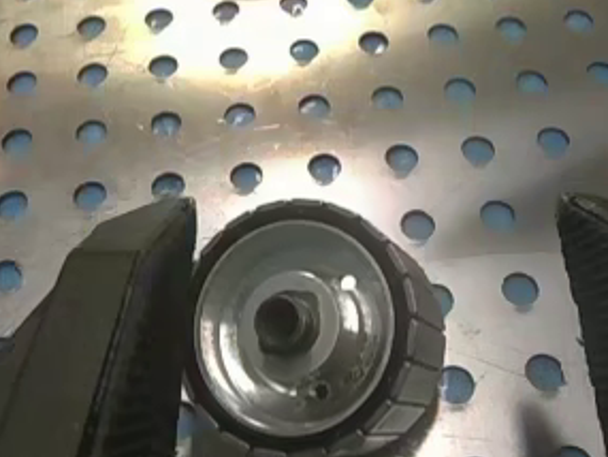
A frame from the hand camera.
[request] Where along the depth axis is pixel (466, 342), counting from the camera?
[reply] 13.8 centimetres from the camera.
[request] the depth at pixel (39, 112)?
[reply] 16.7 centimetres, roughly.
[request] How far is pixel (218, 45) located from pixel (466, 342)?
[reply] approx 8.0 centimetres
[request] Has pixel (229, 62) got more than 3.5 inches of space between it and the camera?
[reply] yes
